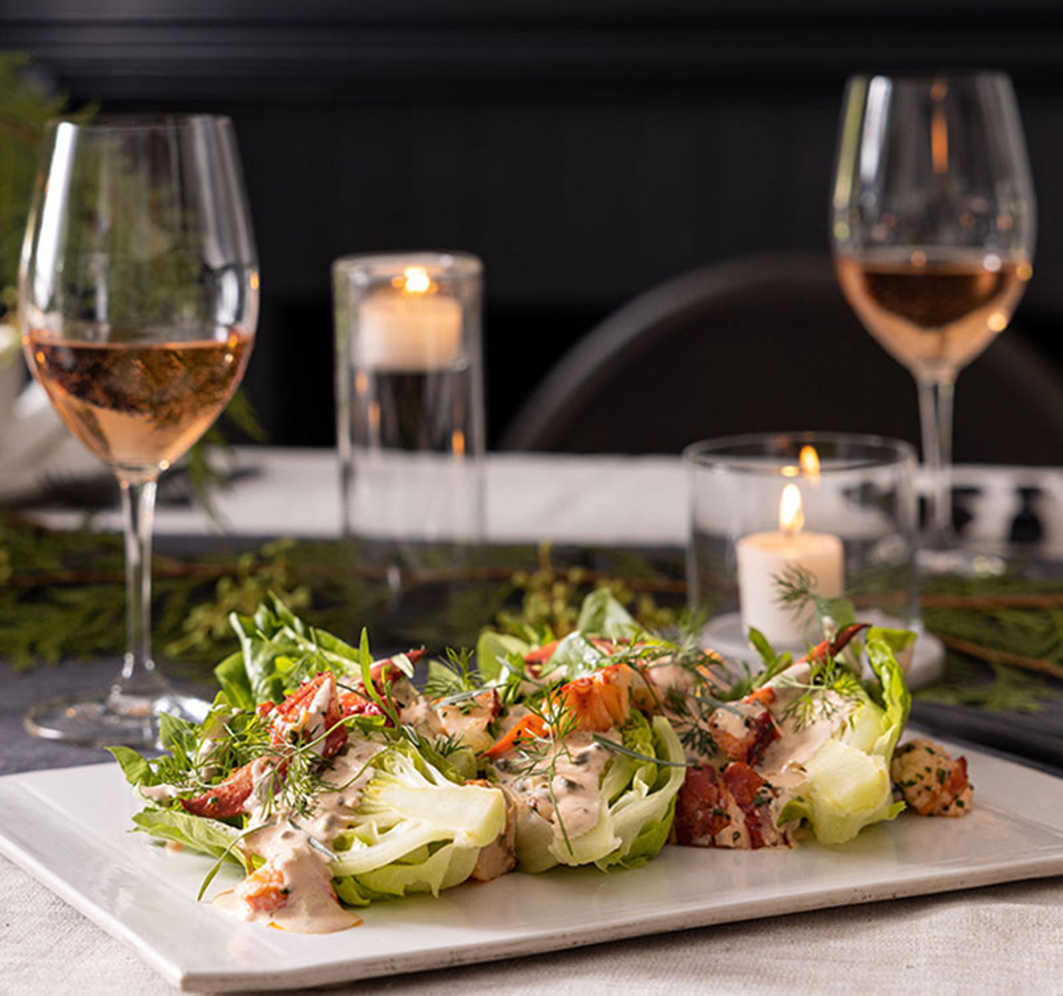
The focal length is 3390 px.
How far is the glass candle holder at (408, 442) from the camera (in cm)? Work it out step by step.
Edges: (389, 254), (398, 587)
Actual span ≈ 13.9 cm
Span in the image = √((398 - 389)² + (587 - 254)²) = 333 px
Distance = focal length × actual span / span in the image = 3390 × 13.9 / 333 = 141.5 cm
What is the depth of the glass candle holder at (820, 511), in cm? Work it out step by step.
Edges: (688, 538), (916, 538)
Actual span ≈ 8.5 cm
Span in the image = 916 - 688 = 228 px
Distance = focal length × actual span / span in the image = 3390 × 8.5 / 228 = 126.4 cm
